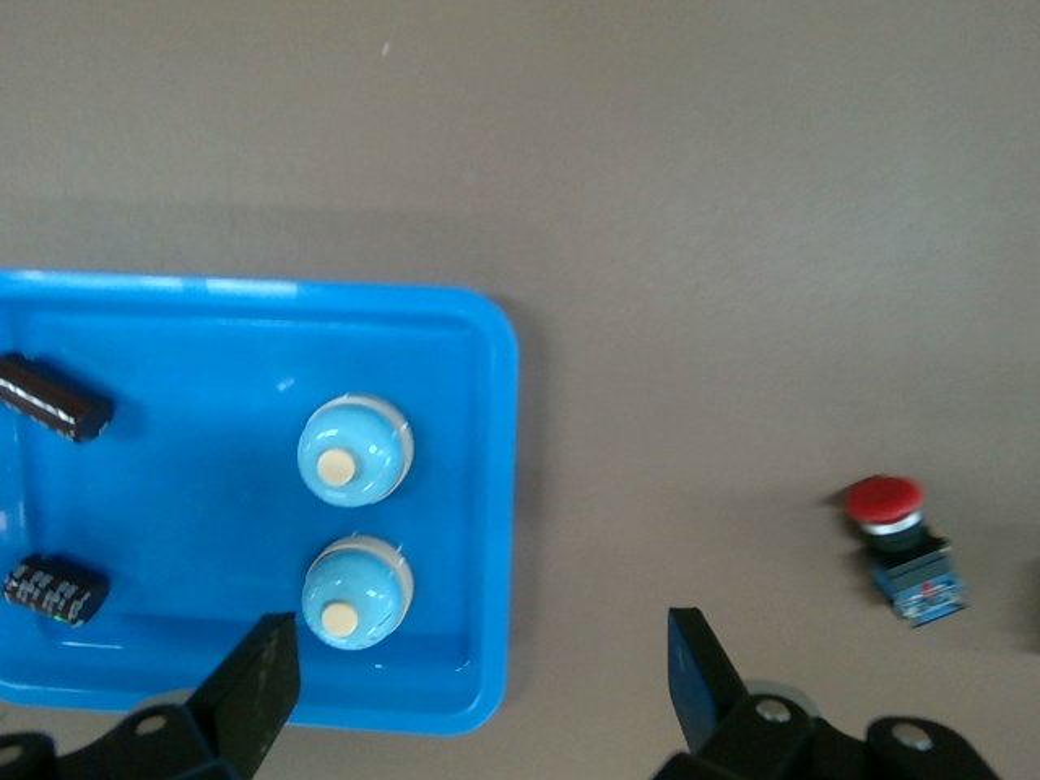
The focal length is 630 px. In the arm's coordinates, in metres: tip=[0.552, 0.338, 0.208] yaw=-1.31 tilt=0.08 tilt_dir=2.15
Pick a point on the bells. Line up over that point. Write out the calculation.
Bells: pixel (355, 454)
Where the gripper would land: (529, 444)
Gap right in the picture ~ -0.091 m
Gap up in the picture ~ 0.004 m
Picture right, in the arm's axes = (cos(yaw), sin(yaw)) = (cos(-1.31), sin(-1.31)) = (0.258, -0.966)
Picture up, in the arm's axes = (-sin(yaw), cos(yaw)) = (0.966, 0.258)
Move = gap right * picture right + gap up * picture up = -0.091 * (0.258, -0.966) + 0.004 * (0.966, 0.258) = (-0.020, 0.089) m
Goal = tip + move = (0.552, 0.338) + (-0.020, 0.089) = (0.532, 0.427) m
Length of the move = sqrt((-0.020)**2 + 0.089**2) = 0.091 m
Lined up before moving (within 0.02 m)? 0.091 >= 0.02, so no
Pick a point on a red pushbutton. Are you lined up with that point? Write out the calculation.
Red pushbutton: pixel (897, 527)
Where the gripper would land: (529, 444)
Gap right in the picture ~ 0.199 m
Gap up in the picture ~ -0.040 m
Picture right, in the arm's axes = (cos(yaw), sin(yaw)) = (cos(-1.31), sin(-1.31)) = (0.258, -0.966)
Picture up, in the arm's axes = (-sin(yaw), cos(yaw)) = (0.966, 0.258)
Move = gap right * picture right + gap up * picture up = 0.199 * (0.258, -0.966) + (-0.040) * (0.966, 0.258) = (0.013, -0.203) m
Goal = tip + move = (0.552, 0.338) + (0.013, -0.203) = (0.565, 0.135) m
Length of the move = sqrt(0.013**2 + (-0.203)**2) = 0.203 m
Lined up (within 0.02 m)? 0.203 >= 0.02, so no
